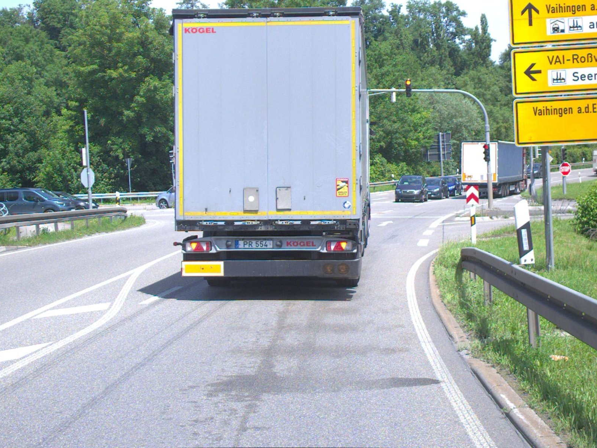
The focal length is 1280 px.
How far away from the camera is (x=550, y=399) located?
877cm

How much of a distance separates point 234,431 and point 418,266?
1737 cm

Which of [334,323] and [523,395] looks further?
[334,323]

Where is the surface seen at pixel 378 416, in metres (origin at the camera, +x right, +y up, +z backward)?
(0.55, -1.31, -8.79)

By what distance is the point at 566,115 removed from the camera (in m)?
20.4

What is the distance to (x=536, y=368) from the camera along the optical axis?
9958 mm

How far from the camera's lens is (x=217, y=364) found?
11.3m

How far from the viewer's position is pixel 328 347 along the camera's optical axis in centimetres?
1245

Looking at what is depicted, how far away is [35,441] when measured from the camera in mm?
7800

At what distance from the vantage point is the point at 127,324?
1465cm

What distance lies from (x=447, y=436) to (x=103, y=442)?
215 cm

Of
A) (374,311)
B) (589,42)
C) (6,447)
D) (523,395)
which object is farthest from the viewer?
(589,42)

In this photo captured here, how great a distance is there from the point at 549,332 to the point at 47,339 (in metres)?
5.28

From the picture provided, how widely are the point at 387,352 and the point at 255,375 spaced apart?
1999mm

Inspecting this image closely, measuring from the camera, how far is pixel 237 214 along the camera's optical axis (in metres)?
17.0

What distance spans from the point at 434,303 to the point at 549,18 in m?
5.64

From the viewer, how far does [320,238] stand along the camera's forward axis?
20.6 metres

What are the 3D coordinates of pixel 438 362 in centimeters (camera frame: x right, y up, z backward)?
(126, -124, -1150)

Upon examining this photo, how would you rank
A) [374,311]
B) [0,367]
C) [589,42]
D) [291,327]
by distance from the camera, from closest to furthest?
1. [0,367]
2. [291,327]
3. [374,311]
4. [589,42]

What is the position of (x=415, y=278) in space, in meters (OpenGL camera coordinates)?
(1.99, -0.92, -21.86)

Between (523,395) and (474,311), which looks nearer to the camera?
(523,395)

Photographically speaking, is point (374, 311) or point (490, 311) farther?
point (374, 311)

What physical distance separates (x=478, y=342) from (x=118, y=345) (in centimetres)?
357
